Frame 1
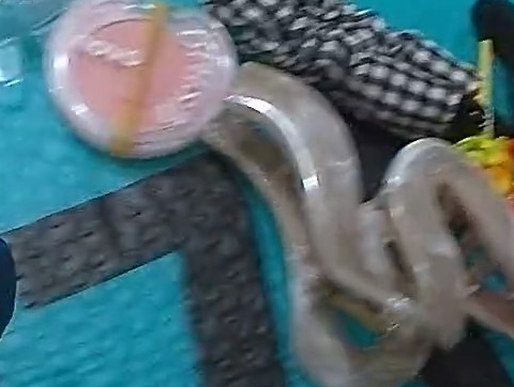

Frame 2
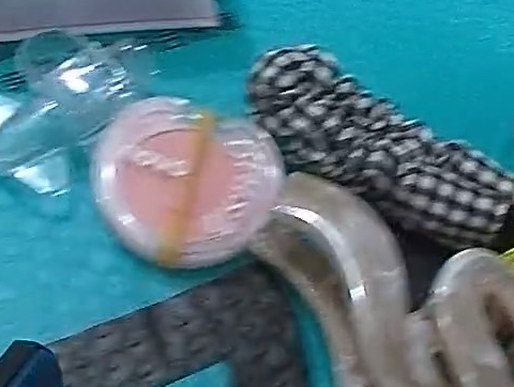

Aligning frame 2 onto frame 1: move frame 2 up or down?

up

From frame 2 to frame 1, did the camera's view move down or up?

down

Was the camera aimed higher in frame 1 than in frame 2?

no

